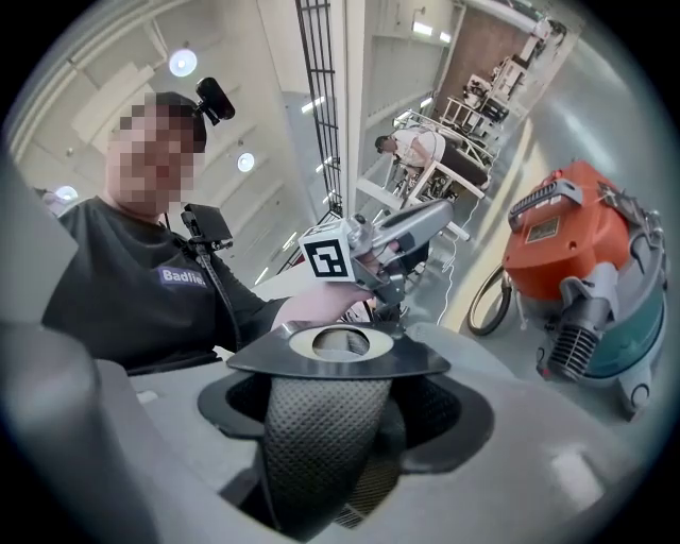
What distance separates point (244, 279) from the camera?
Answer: 758.6 centimetres
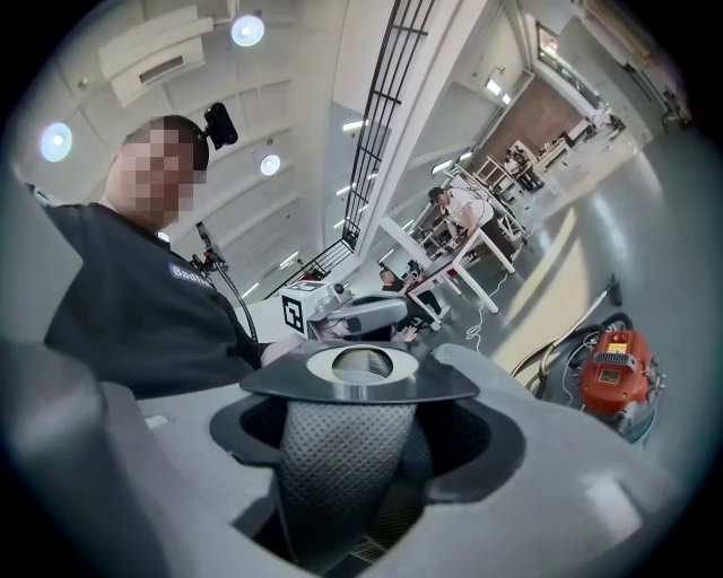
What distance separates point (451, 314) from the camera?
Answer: 249.1 centimetres
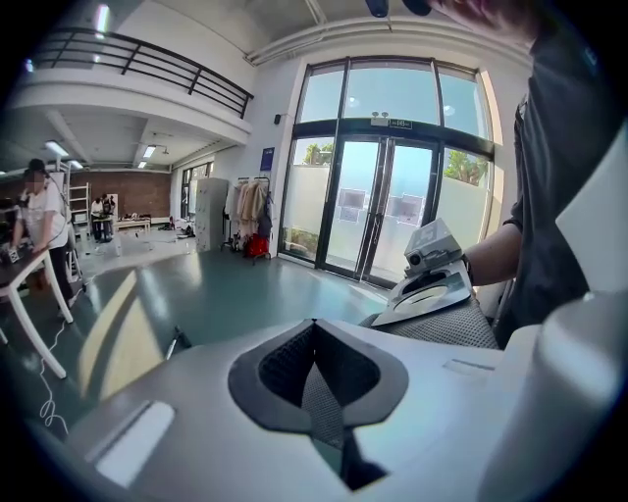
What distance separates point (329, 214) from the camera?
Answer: 251.8 centimetres
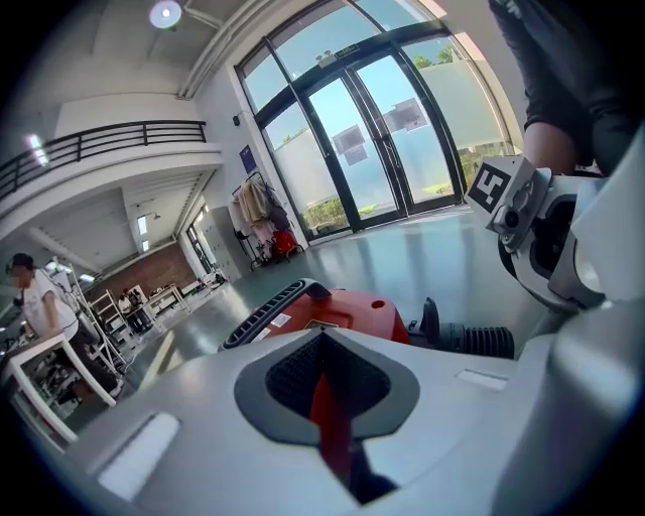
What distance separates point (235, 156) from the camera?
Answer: 238.7 centimetres
